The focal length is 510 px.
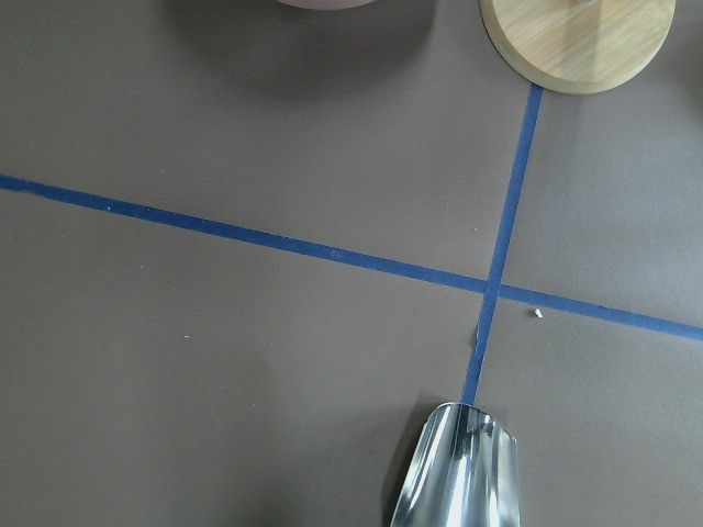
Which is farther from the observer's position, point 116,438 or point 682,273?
point 682,273

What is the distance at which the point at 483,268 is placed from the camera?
384 millimetres

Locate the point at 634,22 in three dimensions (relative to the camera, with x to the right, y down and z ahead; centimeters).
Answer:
(21.0, -17.9, 37.8)

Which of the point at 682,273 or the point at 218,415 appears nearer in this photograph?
the point at 218,415

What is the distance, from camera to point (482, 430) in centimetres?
37.3

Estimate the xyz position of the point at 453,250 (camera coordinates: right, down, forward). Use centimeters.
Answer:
(7.5, -0.8, 38.2)

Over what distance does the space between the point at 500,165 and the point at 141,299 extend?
28.3 centimetres

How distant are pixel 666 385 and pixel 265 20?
41.3 cm

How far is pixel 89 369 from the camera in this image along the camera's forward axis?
1.194ft

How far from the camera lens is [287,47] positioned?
1.226 ft

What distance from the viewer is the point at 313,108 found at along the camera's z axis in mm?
375

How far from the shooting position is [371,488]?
1.241 ft

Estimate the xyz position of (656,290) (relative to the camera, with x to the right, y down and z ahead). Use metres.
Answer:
(0.235, 0.022, 0.394)

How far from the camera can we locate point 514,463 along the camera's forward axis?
37.3 centimetres

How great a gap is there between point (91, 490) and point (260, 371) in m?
0.147

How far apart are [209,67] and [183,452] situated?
0.281m

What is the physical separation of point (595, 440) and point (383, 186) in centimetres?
25.5

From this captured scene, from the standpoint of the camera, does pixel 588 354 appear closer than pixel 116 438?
No

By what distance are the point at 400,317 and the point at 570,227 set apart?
148 mm

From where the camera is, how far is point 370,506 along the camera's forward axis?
378mm

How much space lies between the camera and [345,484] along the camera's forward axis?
0.377 m
